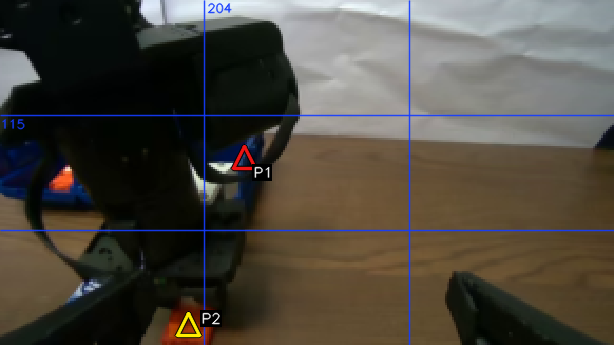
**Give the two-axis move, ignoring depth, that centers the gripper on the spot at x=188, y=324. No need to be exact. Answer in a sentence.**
Getting the TCP in line with the spot at x=188, y=324 takes 9 centimeters left and 15 centimeters down.

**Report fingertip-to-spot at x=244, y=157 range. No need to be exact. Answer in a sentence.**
The distance separating the spot at x=244, y=157 from the fingertips is 27 centimeters.

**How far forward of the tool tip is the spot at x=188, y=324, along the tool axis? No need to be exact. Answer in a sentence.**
Along where the gripper points, the separation between its tips and the spot at x=188, y=324 is 9 centimeters.

